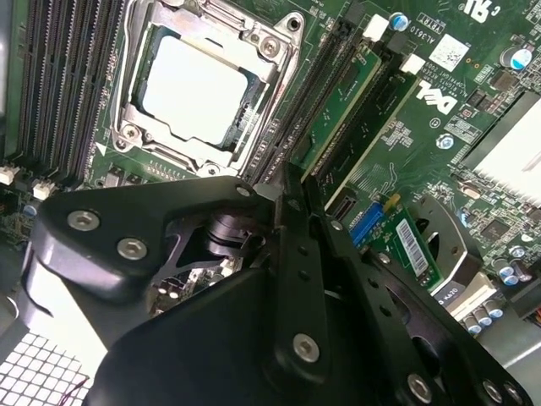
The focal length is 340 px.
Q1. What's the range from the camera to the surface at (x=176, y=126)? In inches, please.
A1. 6.6 in

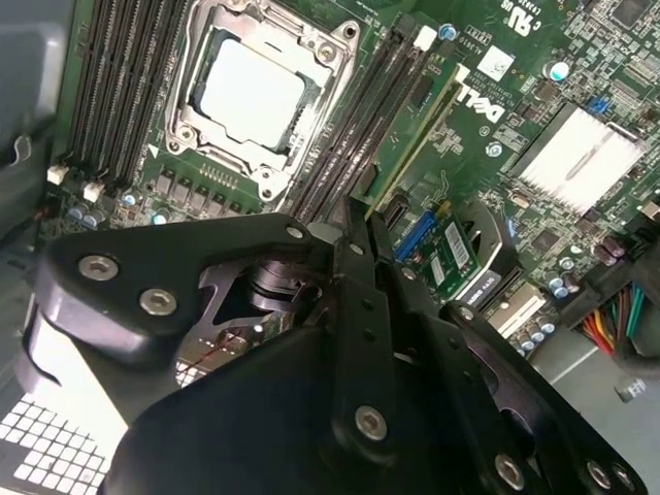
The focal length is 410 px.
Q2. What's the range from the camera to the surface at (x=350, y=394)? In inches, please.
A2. 2.7 in

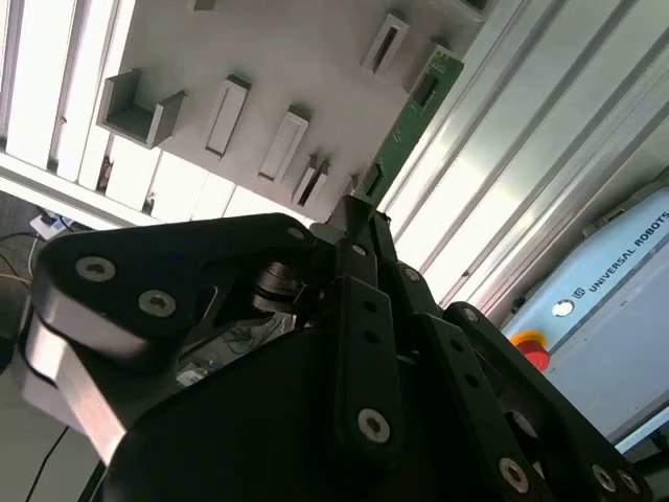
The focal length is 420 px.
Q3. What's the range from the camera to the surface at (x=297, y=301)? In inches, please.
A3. 4.5 in

